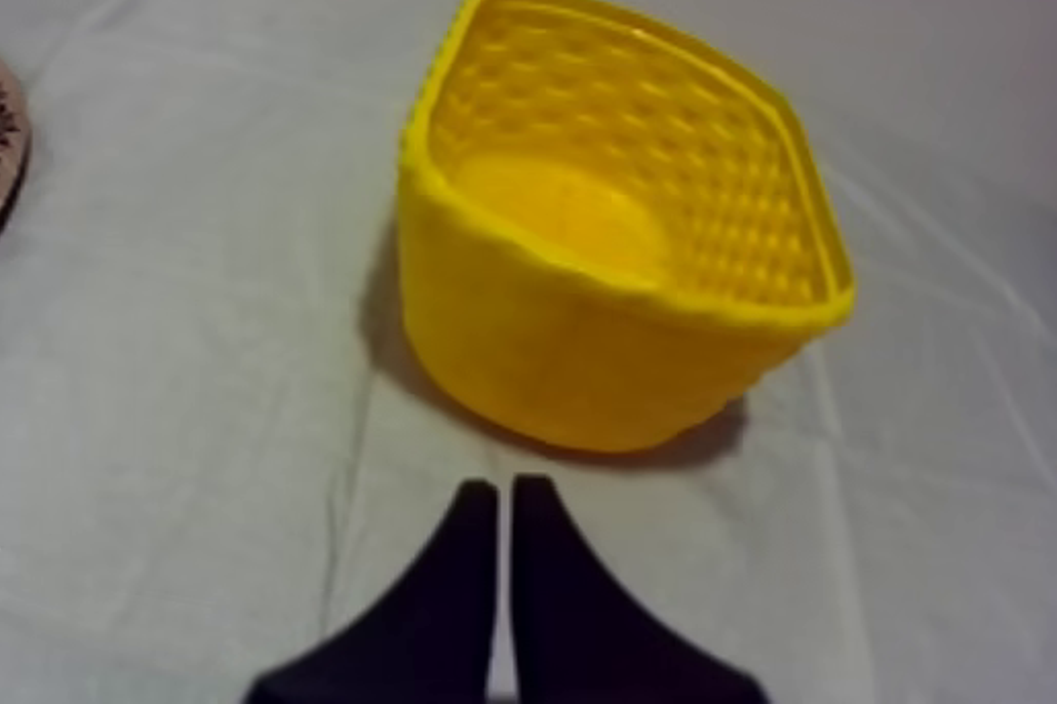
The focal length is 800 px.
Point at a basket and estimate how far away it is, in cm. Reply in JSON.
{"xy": [682, 177], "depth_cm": 43.1}
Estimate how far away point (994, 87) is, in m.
0.634
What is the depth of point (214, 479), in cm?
26.9
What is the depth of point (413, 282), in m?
0.286
